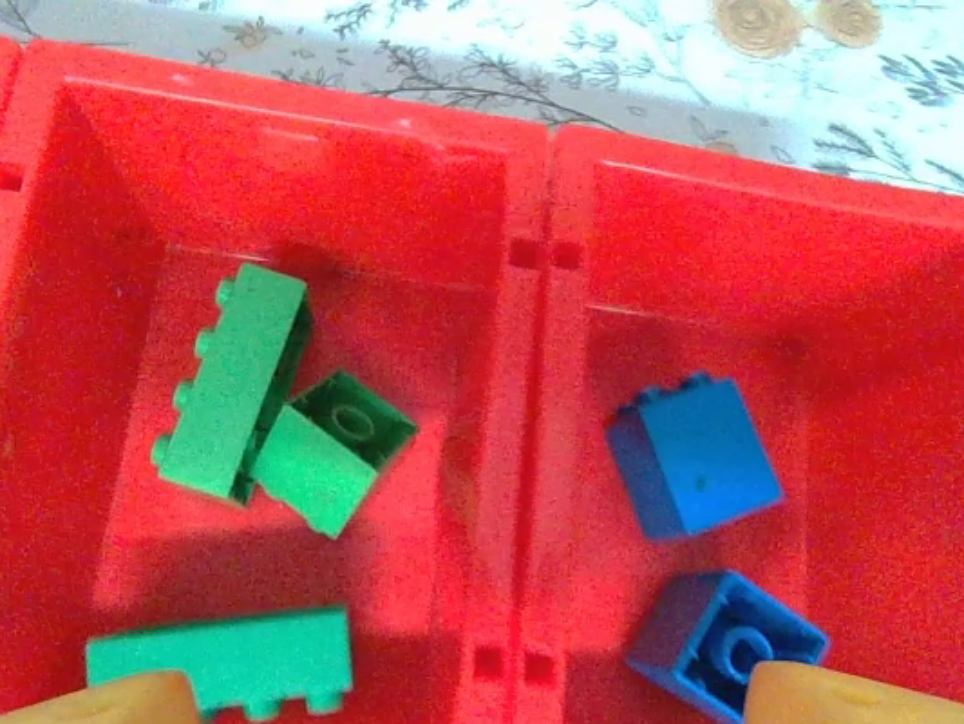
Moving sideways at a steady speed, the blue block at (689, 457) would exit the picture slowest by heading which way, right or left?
left
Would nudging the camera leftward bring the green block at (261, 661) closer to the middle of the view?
yes
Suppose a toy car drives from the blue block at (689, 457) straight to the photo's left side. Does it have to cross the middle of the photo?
yes
